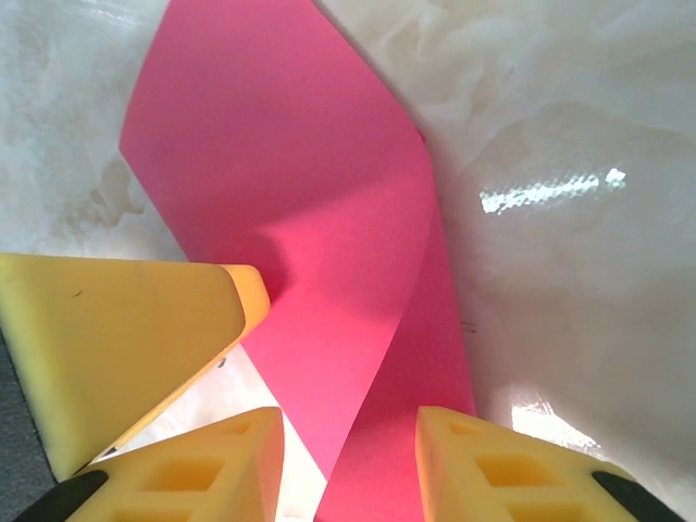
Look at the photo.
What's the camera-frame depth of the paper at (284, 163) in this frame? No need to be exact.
13 cm.
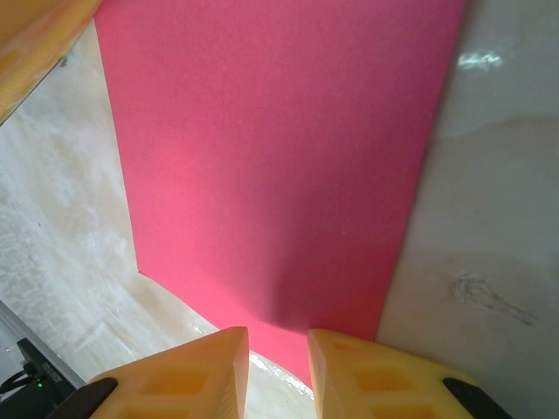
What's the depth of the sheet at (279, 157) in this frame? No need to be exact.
7 cm.
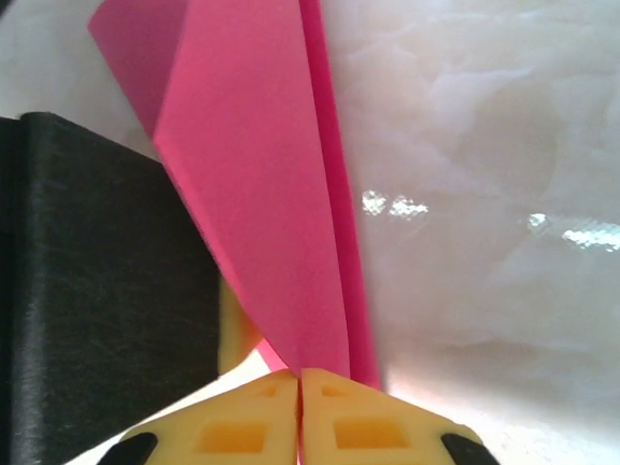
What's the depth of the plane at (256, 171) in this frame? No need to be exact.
9 cm.
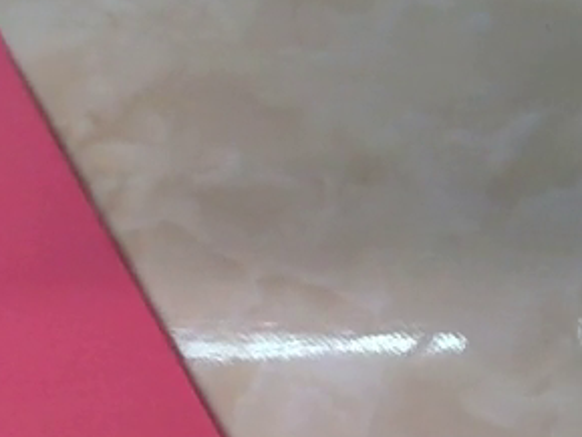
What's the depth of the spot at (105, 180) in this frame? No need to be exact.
20 cm.
